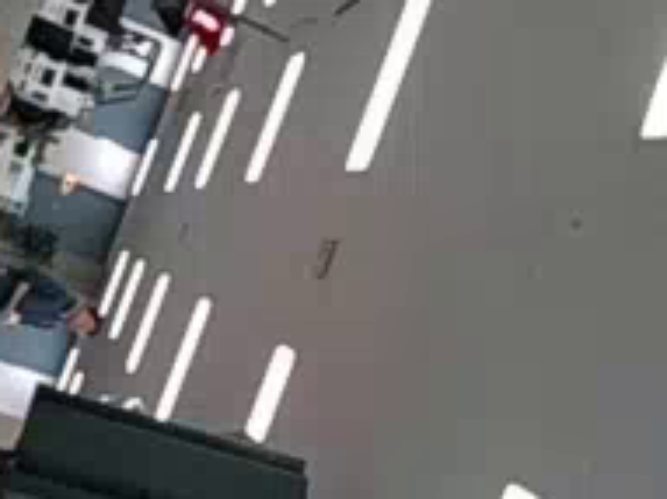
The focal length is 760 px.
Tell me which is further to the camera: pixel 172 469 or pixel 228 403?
pixel 228 403

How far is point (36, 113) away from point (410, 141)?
226.42 inches

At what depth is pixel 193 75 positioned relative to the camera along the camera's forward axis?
985.6cm

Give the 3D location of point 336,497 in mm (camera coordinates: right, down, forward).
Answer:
(6, 1125, 3420)

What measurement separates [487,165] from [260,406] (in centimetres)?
204.0

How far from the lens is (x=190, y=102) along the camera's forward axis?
30.893ft

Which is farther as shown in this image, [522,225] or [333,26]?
[333,26]

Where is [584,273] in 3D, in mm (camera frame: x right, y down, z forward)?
(803, 83, 2605)

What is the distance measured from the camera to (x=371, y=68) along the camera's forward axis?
5.01 meters

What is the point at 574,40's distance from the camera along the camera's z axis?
314.6 cm

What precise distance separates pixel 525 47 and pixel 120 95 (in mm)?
7219

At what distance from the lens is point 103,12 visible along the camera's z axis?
26.997 ft

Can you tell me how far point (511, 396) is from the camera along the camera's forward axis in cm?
267.3

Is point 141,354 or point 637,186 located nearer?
point 637,186

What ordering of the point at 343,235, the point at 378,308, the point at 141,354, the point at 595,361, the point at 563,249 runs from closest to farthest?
the point at 595,361
the point at 563,249
the point at 378,308
the point at 343,235
the point at 141,354

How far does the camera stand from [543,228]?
288.5 cm

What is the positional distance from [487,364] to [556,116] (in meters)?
0.99

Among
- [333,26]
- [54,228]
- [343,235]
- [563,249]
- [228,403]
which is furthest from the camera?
[54,228]

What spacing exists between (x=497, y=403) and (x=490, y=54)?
1.76m

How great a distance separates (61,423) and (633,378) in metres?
1.58

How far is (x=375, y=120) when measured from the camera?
15.089ft

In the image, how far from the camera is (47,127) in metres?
8.44

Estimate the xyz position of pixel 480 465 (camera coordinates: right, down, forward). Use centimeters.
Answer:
(49.1, 74.8, 267.3)
